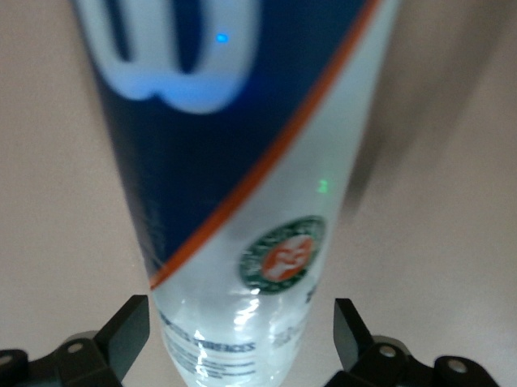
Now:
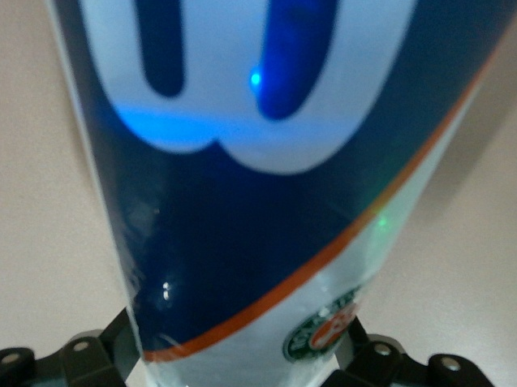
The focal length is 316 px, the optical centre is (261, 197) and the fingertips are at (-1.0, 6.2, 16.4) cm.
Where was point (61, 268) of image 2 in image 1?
[94, 247]
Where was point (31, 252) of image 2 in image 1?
[68, 233]
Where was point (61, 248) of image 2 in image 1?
[93, 228]
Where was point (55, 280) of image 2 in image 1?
[89, 258]
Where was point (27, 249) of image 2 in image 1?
[65, 230]
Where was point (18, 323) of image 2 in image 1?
[59, 303]
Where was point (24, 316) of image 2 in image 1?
[64, 295]
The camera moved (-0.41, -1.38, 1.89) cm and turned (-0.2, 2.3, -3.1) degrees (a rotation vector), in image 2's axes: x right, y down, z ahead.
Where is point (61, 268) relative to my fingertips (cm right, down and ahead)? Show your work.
Same point in image 1: (94, 247)
Lens distortion: small
With the camera's turn undone = (94, 247) rotated by (0.2, -2.3, 3.1) degrees = (75, 237)
Parallax in y = 237 - 268 = -31 px
Pixels from centre = 237 - 197 = 40 px
Depth = (focal length · move down - pixels from centre · move ahead) / parallax = (316 · (-1.38) - 40 · 1.89) / (-31) = (-436.08 - 75.6) / (-31) = -511.68 / (-31) = 16.5 cm
Right of the camera ≈ -10.6 cm
Down from the camera ≈ 3.8 cm
From the fingertips = (right, down, depth) - fingertips = (-10.6, 3.8, 16.5) - (-1.0, 6.2, 16.4) = (-9.6, -2.4, 0.1) cm
Is that point where the fingertips would close? no
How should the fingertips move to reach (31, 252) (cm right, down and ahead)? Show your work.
Same point in image 1: (68, 233)
Lens distortion: small
With the camera's turn undone = (68, 233) rotated by (0.2, -2.3, 3.1) degrees = (49, 222)
Parallax in y = 222 - 252 = -30 px
Pixels from centre = 222 - 197 = 25 px
Depth = (focal length · move down - pixels from centre · move ahead) / parallax = (316 · (-1.38) - 25 · 1.89) / (-30) = (-436.08 - 47.25) / (-30) = -483.33 / (-30) = 16.1 cm
Right of the camera ≈ -11.9 cm
Down from the camera ≈ 2.9 cm
From the fingertips = (right, down, depth) - fingertips = (-11.9, 2.9, 16.1) - (-1.0, 6.2, 16.4) = (-10.9, -3.3, -0.3) cm
Is that point where the fingertips would close? no
